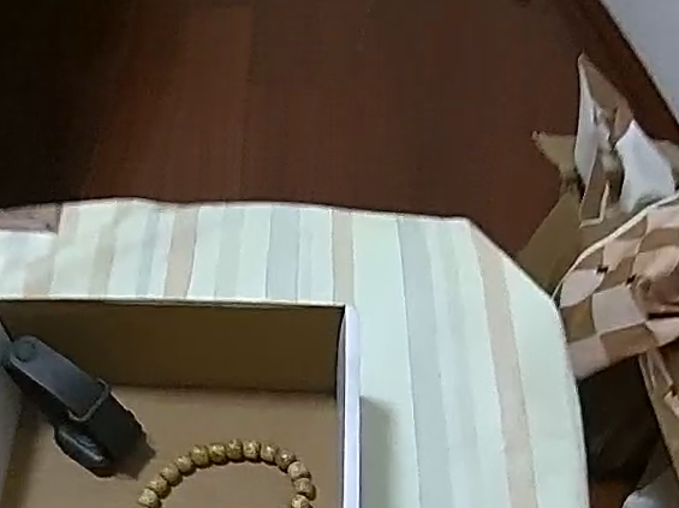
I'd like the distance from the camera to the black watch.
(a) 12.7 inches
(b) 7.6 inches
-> (a)
